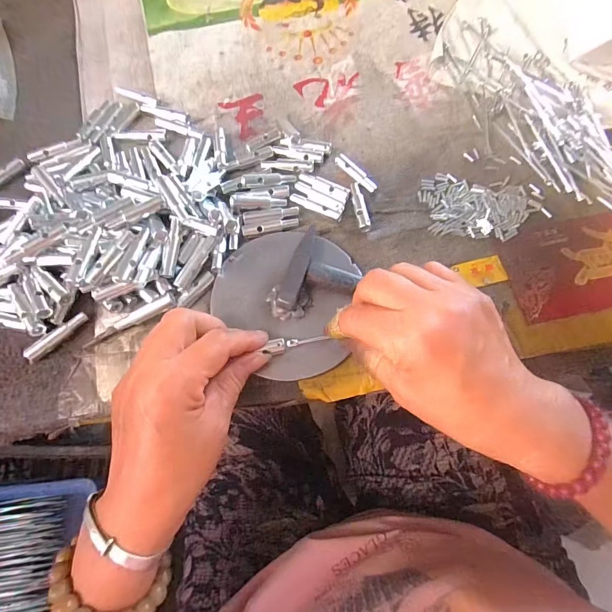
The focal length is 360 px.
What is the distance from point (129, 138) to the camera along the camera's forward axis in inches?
14.36

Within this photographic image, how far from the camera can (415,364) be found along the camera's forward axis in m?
0.207

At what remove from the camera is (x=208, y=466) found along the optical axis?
226 mm

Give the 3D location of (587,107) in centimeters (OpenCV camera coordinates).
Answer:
(27.8, -19.7, 35.9)

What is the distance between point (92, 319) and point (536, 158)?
1.436 ft

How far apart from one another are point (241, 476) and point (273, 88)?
42.8cm

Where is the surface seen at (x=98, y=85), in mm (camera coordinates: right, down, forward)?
(-226, -241, 397)

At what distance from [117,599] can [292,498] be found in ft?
0.740

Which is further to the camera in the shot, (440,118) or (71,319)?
(440,118)

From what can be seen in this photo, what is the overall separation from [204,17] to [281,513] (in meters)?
0.577

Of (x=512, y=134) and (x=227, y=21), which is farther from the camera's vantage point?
(x=227, y=21)

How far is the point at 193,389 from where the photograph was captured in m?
0.220

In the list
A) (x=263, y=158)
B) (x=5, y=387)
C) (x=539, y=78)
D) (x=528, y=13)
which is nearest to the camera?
(x=5, y=387)

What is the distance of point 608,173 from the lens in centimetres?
34.8

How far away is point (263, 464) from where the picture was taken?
415 mm

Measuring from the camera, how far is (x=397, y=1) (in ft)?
1.434

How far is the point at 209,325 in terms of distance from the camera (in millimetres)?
257

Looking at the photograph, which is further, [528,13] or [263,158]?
[528,13]

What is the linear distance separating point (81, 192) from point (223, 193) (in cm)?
12.8

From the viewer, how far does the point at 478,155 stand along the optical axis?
1.186 ft

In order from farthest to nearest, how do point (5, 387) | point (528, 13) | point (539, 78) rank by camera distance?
point (528, 13) → point (539, 78) → point (5, 387)

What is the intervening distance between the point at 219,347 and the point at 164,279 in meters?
0.106

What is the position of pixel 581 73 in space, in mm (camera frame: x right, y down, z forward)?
(297, -251, 393)
